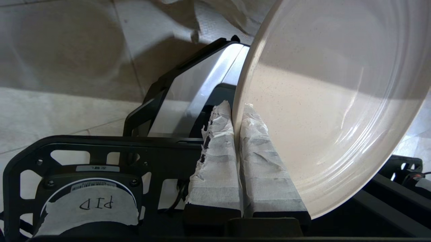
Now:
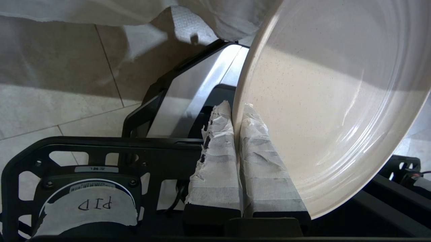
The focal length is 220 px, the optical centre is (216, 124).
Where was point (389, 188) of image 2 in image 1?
on the gripper
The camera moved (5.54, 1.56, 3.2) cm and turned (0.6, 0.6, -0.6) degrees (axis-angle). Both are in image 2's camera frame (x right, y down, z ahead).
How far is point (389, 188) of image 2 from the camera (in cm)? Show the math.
In image 1: it moves with the camera, so can't triangulate
Depth ~ 31.3 cm
